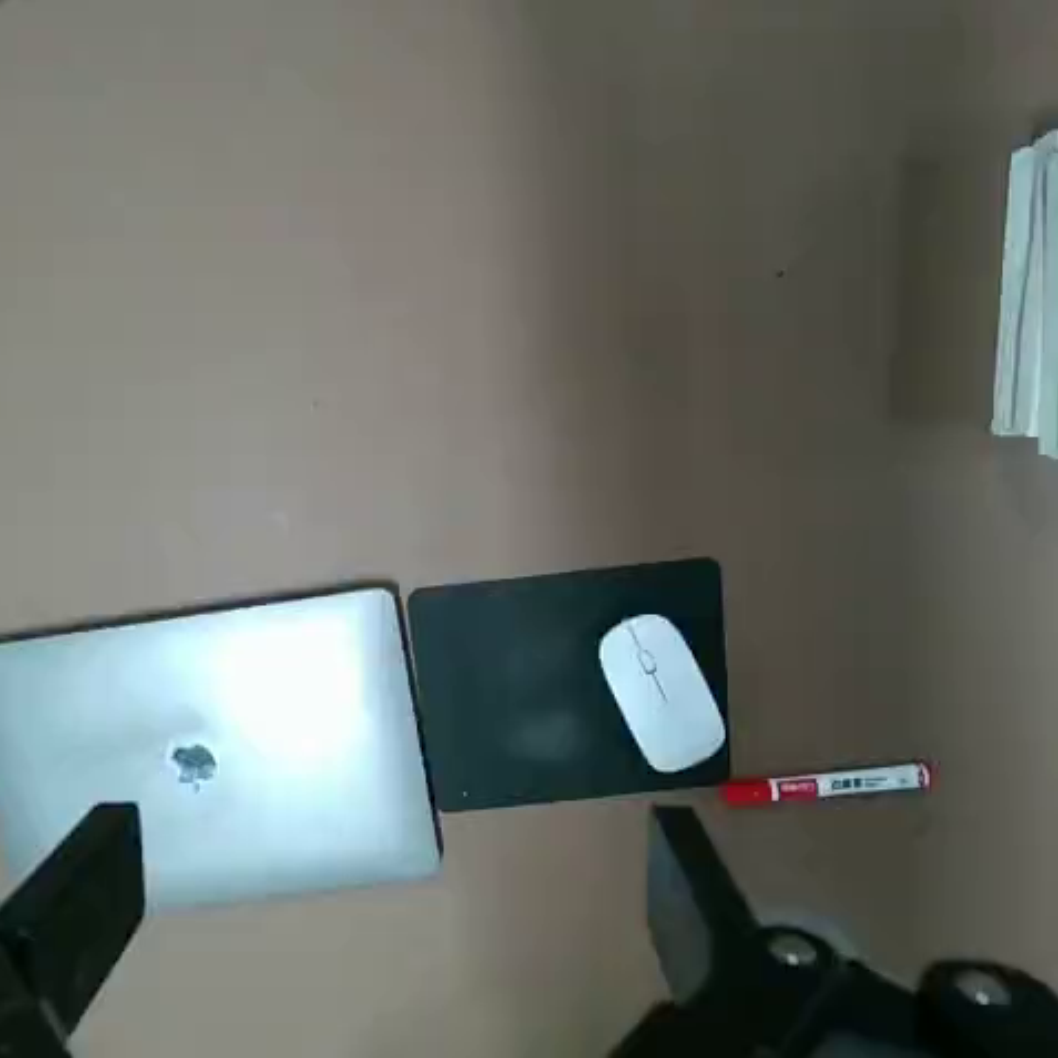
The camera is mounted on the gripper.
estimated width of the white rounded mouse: 0.056 meters
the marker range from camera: 0.588 meters
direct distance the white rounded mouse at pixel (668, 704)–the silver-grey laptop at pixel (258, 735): 0.273 meters
